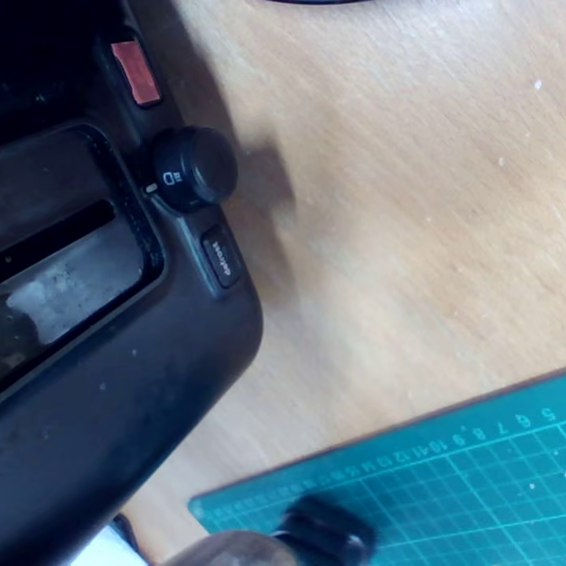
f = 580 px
**On a centred gripper, which side is a bumper pad against the small red button at 136,72 least needed, right or left?
A) right
B) left**
A)

**Pulling the small red button at 136,72 to centre it in the picture: is the leading edge its right or left side?
A) left
B) right**
B)

**To bring the round black dial to the middle of the view, should the image content be dragged left or right?
A) left
B) right**
B)

**If you index the photo as a matrix with rows counted from the top, does the small red button at 136,72 sit in a later row than the round black dial?
A) yes
B) no**
B)

